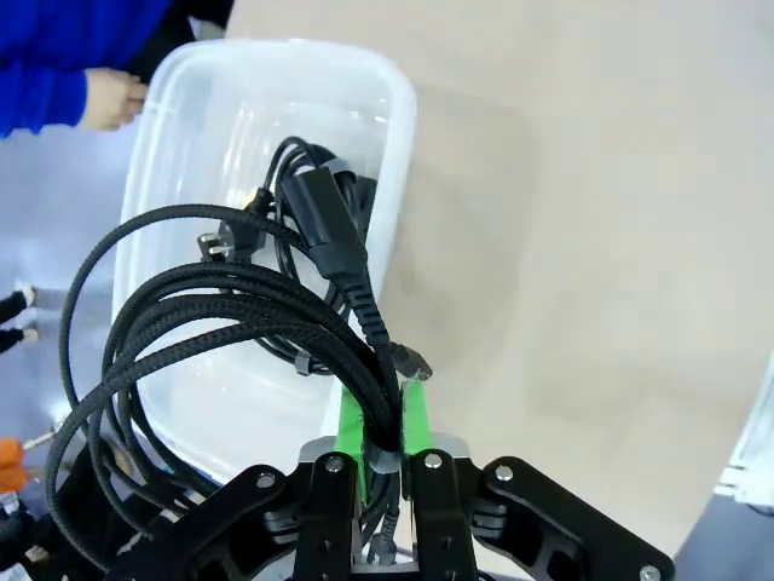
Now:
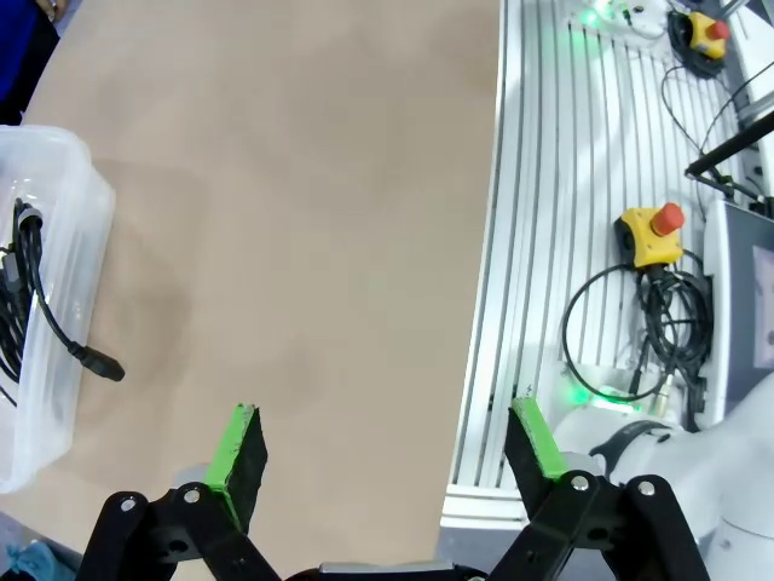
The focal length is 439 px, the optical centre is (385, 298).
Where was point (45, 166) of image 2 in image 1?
[306, 89]
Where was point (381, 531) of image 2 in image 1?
[659, 507]
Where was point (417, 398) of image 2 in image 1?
[726, 388]
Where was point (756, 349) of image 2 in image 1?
out of view
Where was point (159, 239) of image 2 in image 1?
[477, 188]
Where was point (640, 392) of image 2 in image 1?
out of view
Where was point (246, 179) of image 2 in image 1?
[586, 128]
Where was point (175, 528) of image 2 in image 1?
on the gripper
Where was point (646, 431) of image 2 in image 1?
out of view
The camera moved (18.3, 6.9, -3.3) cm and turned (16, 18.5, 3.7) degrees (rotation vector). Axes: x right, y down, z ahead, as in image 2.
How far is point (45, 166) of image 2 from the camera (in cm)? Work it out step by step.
Match in image 1: (306, 89)
Lens distortion: too large to triangulate
Estimated depth: about 34.4 cm
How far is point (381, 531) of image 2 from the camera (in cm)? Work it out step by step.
Match in image 1: (659, 507)
Lens distortion: too large to triangulate
Estimated depth: about 38.2 cm
